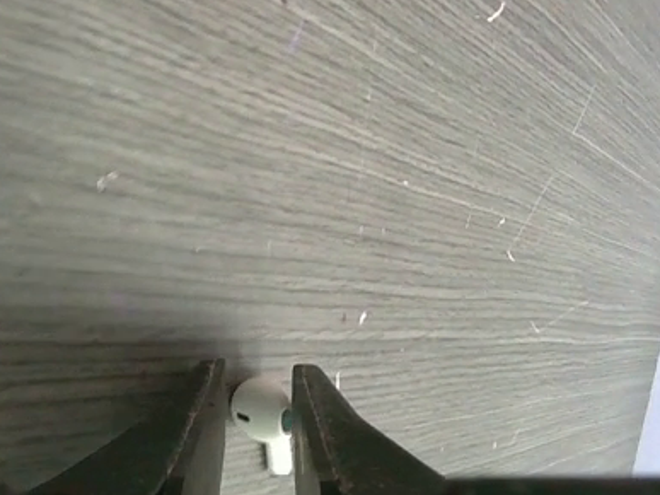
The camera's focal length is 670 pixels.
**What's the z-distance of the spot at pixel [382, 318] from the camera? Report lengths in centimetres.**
The camera is 20.2 centimetres from the spot at pixel [382, 318].

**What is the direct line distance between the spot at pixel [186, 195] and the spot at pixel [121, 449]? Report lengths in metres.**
The distance is about 0.061 metres.

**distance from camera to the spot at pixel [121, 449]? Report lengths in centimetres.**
Its depth is about 9.1 centimetres.

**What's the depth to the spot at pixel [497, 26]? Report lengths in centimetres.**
Around 23.1 centimetres.

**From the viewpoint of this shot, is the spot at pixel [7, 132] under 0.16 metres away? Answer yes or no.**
Yes.

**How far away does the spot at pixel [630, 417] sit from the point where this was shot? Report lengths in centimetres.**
Maybe 45.3 centimetres.

